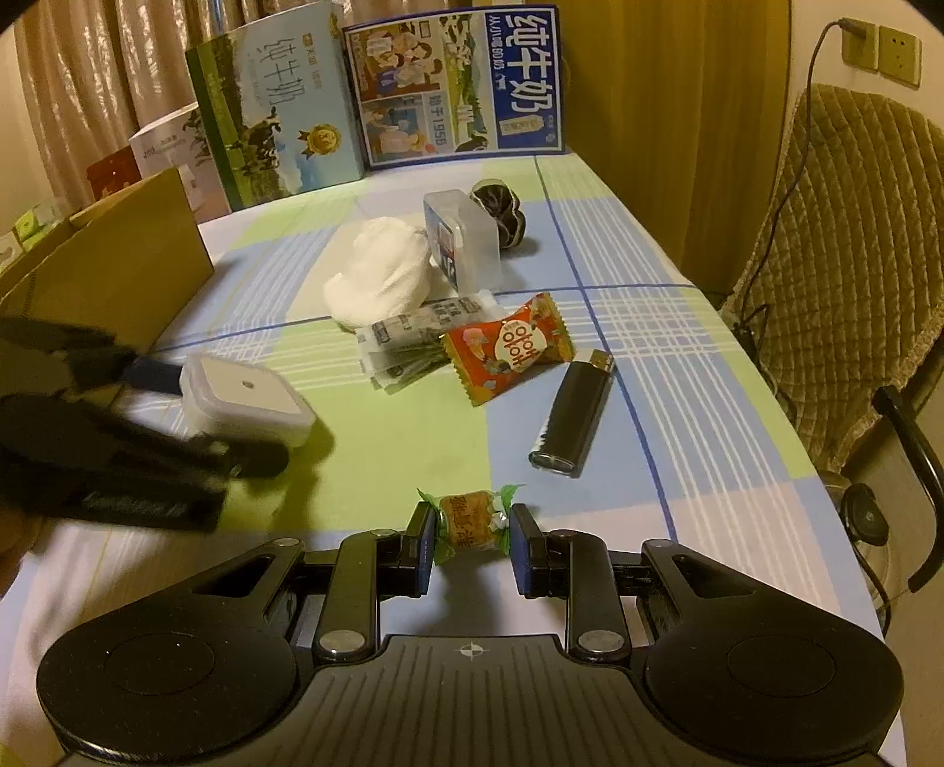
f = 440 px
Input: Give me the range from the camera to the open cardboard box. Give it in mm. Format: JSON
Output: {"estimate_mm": 255}
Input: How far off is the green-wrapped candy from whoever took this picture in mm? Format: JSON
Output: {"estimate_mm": 140}
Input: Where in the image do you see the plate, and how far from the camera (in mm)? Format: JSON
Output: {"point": null, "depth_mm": null}
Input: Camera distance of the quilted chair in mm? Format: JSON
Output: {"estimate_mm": 473}
